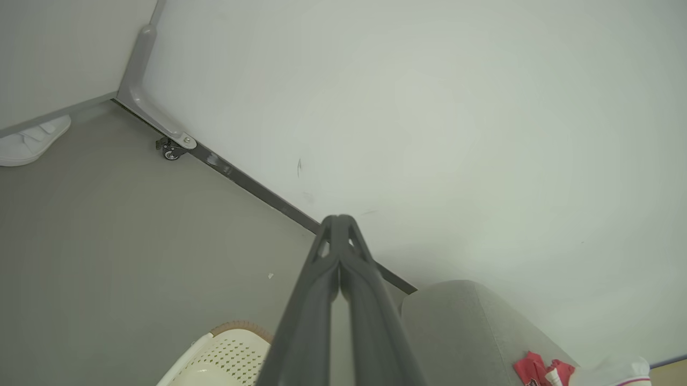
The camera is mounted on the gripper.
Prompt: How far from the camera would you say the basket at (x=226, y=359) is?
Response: Along the camera's viewing axis, the basket at (x=226, y=359) is 41.7 centimeters out.

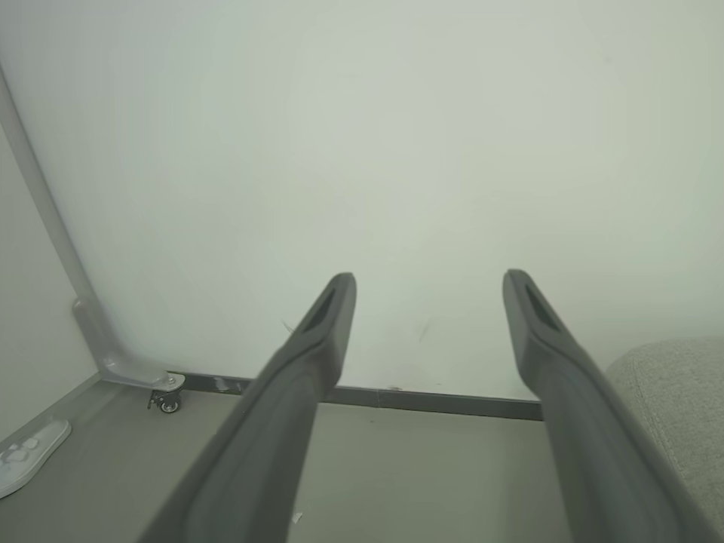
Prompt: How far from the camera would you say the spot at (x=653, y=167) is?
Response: Along the camera's viewing axis, the spot at (x=653, y=167) is 42.5 centimeters out.

